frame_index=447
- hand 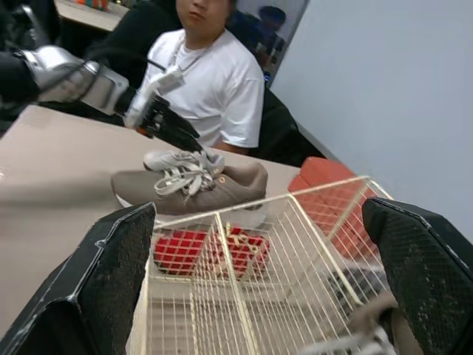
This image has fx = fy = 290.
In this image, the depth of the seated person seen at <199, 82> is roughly 89.5cm.
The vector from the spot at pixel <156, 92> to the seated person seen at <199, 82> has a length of 51.2cm.
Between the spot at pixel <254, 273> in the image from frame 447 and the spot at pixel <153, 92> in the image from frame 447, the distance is 28.8cm.
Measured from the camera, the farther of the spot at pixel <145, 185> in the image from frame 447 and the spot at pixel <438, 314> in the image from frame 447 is the spot at pixel <145, 185> in the image from frame 447.
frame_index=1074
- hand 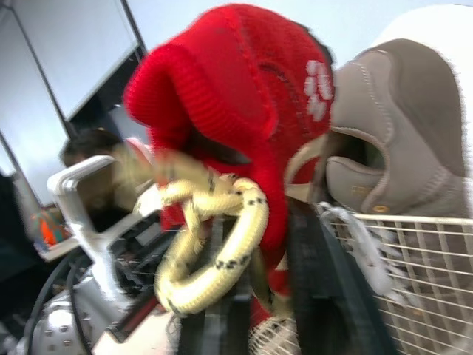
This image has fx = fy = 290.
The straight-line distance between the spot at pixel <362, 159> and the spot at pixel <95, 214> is 18.9cm.
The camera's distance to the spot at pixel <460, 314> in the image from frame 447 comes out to 6.1cm.
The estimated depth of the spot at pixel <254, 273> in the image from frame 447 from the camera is 37.7cm.
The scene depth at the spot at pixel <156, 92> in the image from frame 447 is 41.6cm.
